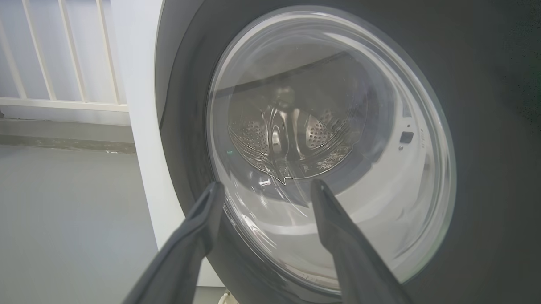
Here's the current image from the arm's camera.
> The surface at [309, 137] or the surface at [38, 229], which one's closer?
The surface at [309, 137].
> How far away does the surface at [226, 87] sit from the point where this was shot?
14 inches.
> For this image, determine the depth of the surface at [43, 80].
39 inches.
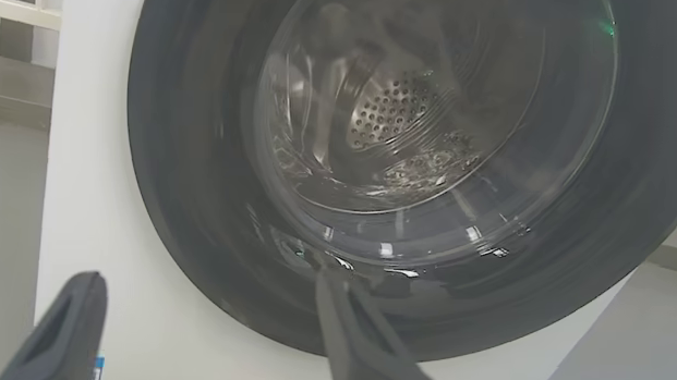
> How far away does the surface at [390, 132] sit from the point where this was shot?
20 inches.
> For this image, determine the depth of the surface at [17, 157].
36 inches.
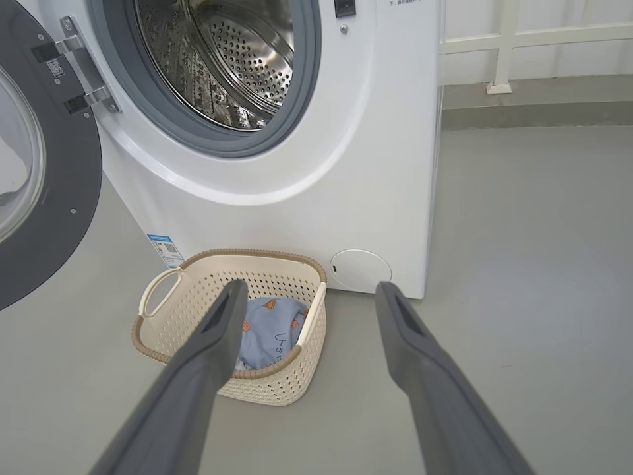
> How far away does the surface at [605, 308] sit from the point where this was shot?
20 inches.
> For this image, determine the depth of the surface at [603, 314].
19 inches.
